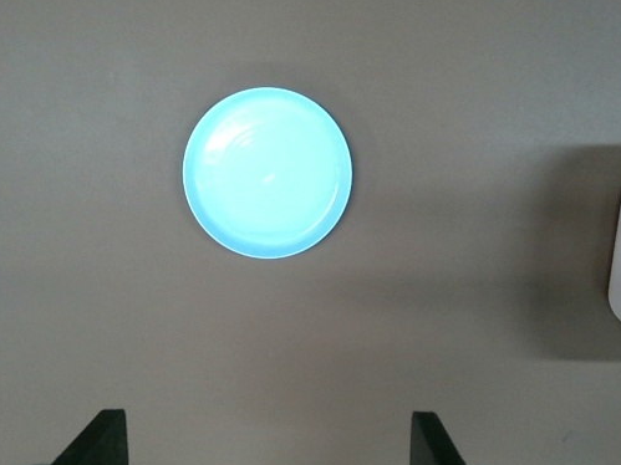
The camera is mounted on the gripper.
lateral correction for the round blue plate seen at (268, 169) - Left.
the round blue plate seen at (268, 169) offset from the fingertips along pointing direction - 39 cm.
